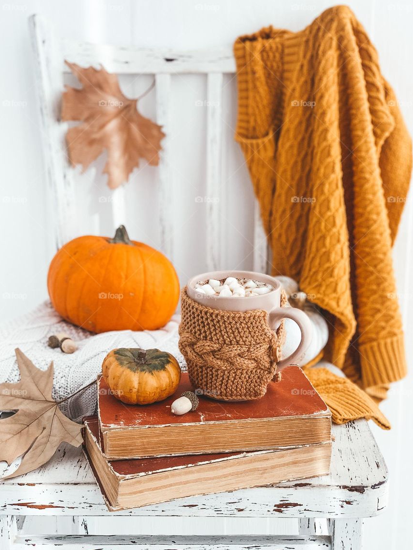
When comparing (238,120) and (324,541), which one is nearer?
(324,541)

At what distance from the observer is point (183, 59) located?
100 cm

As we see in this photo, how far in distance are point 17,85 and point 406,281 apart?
2.98 feet

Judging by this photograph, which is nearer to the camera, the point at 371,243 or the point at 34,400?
the point at 34,400

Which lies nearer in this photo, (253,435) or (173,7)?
(253,435)

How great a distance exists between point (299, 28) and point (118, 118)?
0.39 m

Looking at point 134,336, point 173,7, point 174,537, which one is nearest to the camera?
point 174,537

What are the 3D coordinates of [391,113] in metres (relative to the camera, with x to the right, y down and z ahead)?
(0.34, -0.30, 0.95)

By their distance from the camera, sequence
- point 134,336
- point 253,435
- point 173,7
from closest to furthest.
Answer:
point 253,435 → point 134,336 → point 173,7

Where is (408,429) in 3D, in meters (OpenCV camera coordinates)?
(0.45, 0.35, 1.17)

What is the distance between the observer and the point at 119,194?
1.09 m

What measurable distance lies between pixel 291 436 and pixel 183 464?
0.11 meters

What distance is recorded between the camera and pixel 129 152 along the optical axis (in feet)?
3.44

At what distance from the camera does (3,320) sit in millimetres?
1190

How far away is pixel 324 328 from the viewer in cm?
88

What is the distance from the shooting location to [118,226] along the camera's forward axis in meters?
1.12

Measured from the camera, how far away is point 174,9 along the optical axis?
1.01 m

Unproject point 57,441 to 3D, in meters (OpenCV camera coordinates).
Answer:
(-0.16, 0.18, 0.55)

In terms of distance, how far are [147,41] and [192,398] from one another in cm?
79

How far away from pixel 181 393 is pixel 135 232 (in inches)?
24.8

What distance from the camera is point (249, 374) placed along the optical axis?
0.51 metres

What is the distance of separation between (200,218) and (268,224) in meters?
0.15

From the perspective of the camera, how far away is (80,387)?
66 centimetres
